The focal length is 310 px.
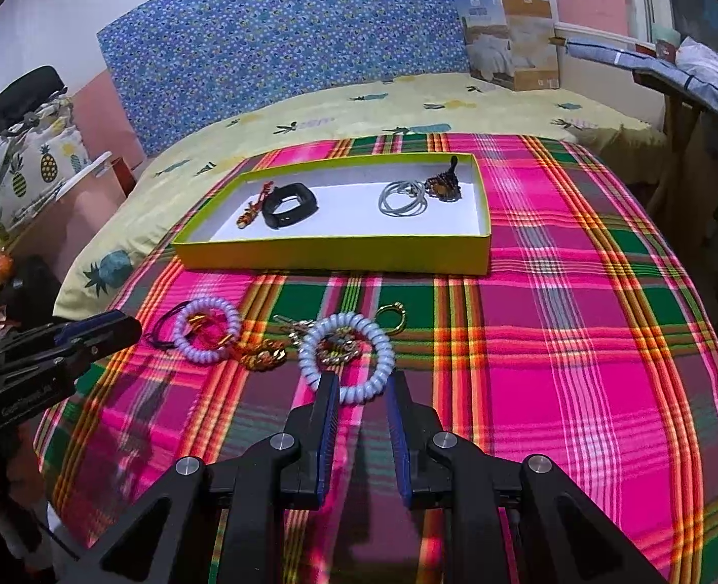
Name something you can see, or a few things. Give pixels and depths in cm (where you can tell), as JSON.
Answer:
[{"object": "black wristband", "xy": [289, 206]}, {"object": "gold ring", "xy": [392, 316]}, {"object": "yellow-green box lid", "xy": [332, 256], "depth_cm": 22.3}, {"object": "plaid cloth", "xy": [590, 317], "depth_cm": 16.5}, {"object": "dark brooch", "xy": [444, 185], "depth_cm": 27.3}]

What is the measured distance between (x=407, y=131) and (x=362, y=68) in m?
0.874

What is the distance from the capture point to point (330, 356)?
0.182m

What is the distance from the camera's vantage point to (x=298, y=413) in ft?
0.295

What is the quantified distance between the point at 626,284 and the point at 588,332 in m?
0.070

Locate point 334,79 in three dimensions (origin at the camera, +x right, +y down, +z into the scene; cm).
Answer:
(-11.8, -101.0, 123.3)

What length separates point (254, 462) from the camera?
0.217ft

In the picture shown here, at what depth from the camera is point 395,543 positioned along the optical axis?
101 mm

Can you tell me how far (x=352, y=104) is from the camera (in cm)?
103.6

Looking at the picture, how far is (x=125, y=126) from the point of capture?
1056mm

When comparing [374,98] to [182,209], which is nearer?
[182,209]

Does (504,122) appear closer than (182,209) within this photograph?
No

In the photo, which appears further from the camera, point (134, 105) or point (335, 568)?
point (134, 105)

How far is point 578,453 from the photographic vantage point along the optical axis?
0.110m

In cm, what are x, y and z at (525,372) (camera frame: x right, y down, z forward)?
(9.2, 4.4, 15.0)

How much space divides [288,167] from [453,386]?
304 millimetres

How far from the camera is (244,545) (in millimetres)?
42

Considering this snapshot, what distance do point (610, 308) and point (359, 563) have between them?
8.49 inches
